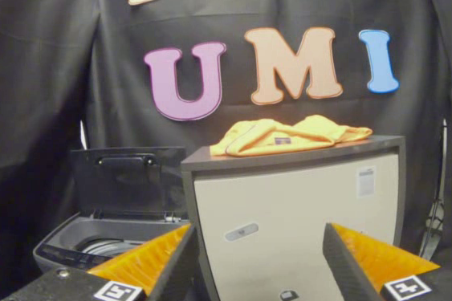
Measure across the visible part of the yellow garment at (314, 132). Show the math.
Physical size ~ 27.2 cm
Opposite edges: (220, 140), (367, 128)
Size in pixels = sqrt((367 - 220)**2 + (140 - 128)**2) = 147 px
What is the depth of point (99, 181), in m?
0.60
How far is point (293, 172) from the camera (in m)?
0.38
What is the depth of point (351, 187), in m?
0.39
